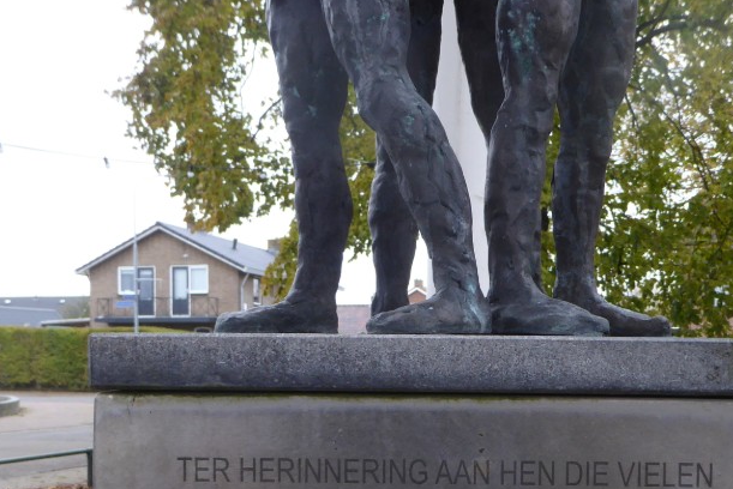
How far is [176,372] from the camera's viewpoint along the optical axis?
2744 mm

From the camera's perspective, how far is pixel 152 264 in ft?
188

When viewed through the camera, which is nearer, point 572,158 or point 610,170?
point 572,158

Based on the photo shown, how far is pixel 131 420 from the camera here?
9.05ft

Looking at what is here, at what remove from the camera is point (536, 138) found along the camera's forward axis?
3.14 meters

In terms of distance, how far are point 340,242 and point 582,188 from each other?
806mm

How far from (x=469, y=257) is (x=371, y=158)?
1136cm

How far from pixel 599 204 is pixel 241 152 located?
1158cm

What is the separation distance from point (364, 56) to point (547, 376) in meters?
1.07

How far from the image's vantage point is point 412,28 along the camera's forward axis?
377 centimetres

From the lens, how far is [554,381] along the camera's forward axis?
263 cm

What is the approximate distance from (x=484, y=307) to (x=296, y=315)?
27.6 inches

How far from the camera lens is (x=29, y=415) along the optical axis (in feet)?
86.8

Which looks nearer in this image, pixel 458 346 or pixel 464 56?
pixel 458 346

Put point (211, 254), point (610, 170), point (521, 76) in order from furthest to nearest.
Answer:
point (211, 254)
point (610, 170)
point (521, 76)

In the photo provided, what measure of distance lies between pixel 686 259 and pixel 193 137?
6440 millimetres

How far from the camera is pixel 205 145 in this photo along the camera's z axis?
565 inches

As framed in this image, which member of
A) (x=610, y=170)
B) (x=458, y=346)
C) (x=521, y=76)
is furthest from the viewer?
(x=610, y=170)

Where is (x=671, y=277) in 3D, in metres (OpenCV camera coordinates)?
(3.70, 0.40, 12.93)

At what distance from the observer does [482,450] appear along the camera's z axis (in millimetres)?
2655

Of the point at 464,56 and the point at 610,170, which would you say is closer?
the point at 464,56

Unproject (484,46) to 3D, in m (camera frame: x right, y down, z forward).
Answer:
(0.42, -0.70, 3.82)

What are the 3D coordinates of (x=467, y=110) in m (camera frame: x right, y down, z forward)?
(0.53, -0.70, 5.63)
